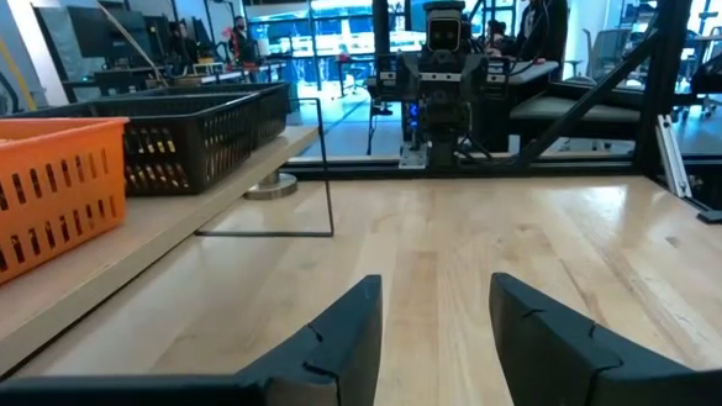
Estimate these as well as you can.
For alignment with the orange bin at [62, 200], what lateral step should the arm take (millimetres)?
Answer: I'd say 165 mm left.
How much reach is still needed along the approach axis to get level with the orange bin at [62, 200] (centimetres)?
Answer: Close to 7.8 cm.
